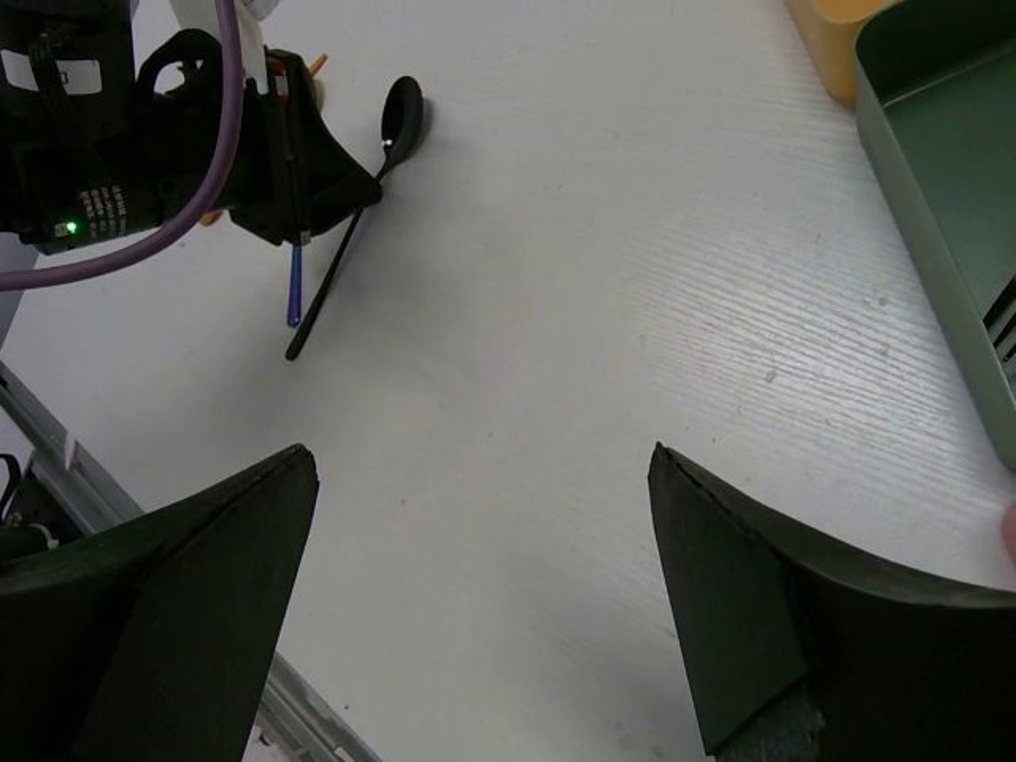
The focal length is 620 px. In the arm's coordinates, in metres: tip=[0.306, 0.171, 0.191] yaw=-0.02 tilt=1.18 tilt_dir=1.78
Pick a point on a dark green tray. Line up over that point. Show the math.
Dark green tray: at (937, 59)
Going straight down, the gripper lands at: (673, 501)
Error right in the image ≈ 0.129 m
Error up in the image ≈ 0.183 m
Image right, in the arm's axes = (cos(yaw), sin(yaw)) = (cos(-0.02), sin(-0.02)) = (1.000, -0.020)
Image up, in the arm's axes = (-sin(yaw), cos(yaw)) = (0.020, 1.000)
Move = error right · image right + error up · image up = 0.129 · (1.000, -0.020) + 0.183 · (0.020, 1.000) = (0.133, 0.180) m
New position = tip + move = (0.306, 0.171) + (0.133, 0.180) = (0.439, 0.351) m
Length of the move = √(0.133² + 0.180²) = 0.224 m
Lined up before moving (within 0.02 m)? 0.224 ≥ 0.02, so no
